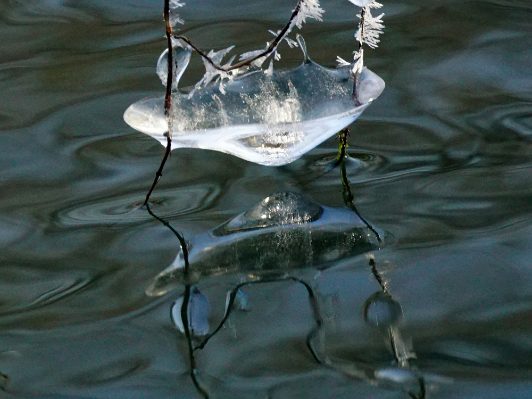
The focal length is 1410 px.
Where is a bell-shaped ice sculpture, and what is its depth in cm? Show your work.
Pixel: (262, 110)
Edge pixels: (130, 125), (377, 96)
Span in pixels = sqrt((377 - 130)**2 + (125 - 96)**2) = 249 px
True span ~ 11.2 cm
Depth = focal length * true span / span in pixels = 1410 * 11.2 / 249 = 63.4 cm
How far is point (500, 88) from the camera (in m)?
0.758
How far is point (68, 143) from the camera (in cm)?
73.1
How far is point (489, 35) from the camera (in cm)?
81.8
